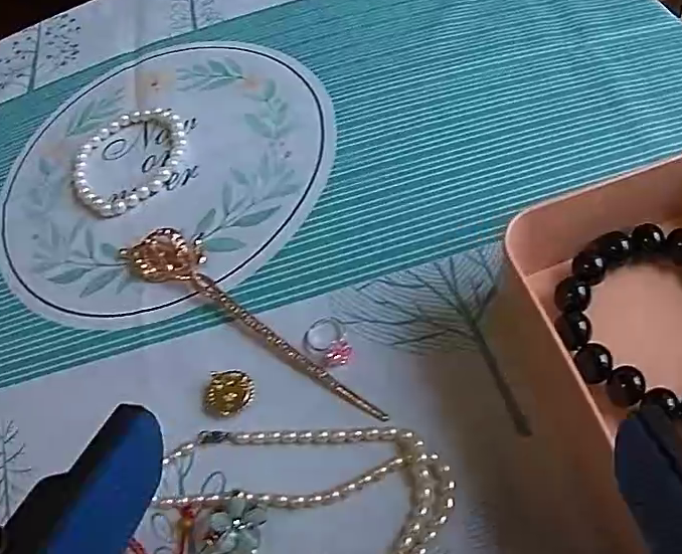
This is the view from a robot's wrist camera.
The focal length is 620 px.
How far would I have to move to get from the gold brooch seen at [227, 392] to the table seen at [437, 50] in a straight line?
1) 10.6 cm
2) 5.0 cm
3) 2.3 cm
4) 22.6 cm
4
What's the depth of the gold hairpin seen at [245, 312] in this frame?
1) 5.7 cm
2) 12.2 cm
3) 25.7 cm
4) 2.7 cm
3
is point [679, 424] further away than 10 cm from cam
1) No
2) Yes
2
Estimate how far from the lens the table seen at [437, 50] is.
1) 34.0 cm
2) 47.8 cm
1
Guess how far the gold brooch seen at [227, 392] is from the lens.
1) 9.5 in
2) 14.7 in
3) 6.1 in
1
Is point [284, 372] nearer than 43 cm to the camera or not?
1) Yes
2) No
1
